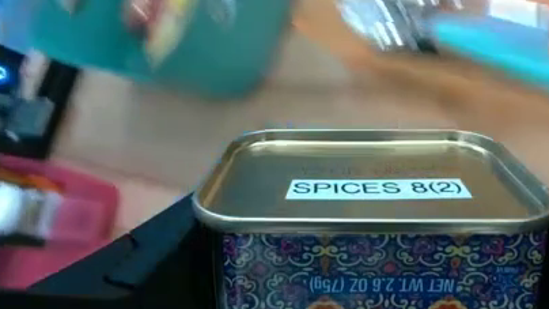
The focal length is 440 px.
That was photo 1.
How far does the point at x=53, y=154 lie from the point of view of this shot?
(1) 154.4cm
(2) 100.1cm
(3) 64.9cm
3
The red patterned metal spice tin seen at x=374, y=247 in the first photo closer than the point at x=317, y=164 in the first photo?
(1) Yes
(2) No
1
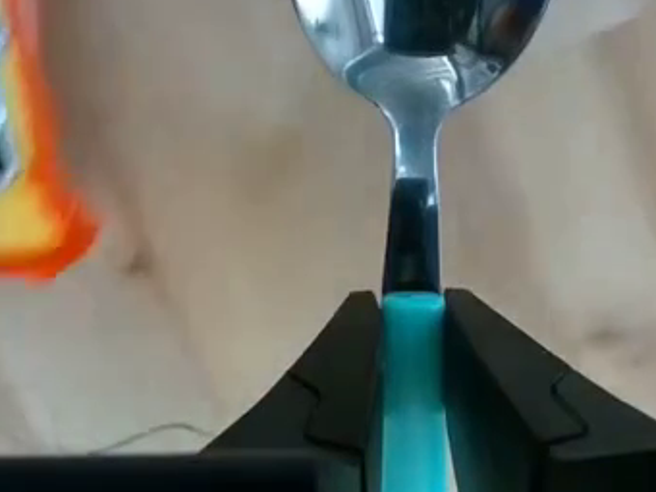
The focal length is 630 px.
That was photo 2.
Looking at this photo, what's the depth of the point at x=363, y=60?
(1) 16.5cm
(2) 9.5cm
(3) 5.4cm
2
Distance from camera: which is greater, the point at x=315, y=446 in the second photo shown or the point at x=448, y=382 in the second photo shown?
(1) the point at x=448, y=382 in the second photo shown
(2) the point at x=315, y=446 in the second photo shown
1
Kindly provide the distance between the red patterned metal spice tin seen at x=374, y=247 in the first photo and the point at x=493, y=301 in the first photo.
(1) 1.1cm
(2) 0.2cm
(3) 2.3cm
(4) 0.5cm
3
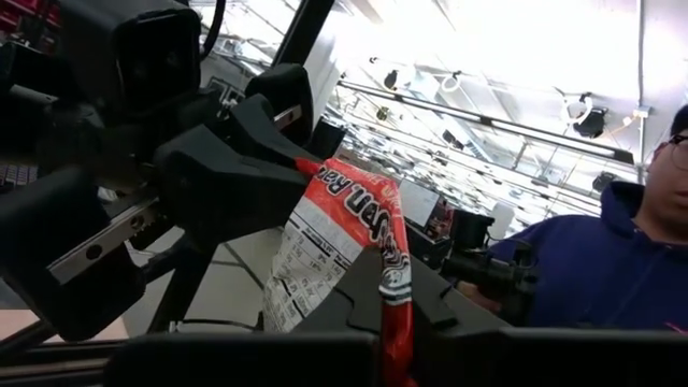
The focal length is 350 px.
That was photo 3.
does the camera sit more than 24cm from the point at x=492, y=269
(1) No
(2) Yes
2
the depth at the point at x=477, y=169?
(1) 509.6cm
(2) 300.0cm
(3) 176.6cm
1
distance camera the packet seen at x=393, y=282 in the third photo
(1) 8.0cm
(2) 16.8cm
1
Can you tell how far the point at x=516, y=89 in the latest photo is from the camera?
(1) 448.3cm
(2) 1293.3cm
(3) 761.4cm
1
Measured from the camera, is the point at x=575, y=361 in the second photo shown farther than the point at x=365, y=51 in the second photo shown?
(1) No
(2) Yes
2
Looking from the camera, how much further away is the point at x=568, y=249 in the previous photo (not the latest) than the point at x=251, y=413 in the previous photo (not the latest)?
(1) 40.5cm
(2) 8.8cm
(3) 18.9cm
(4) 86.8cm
2
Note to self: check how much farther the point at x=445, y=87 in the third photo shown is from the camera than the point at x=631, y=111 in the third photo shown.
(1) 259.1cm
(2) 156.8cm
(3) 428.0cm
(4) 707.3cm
2
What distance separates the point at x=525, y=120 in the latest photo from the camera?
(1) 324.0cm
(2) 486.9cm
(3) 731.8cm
2
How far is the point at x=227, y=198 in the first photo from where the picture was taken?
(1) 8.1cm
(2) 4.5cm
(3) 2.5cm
1
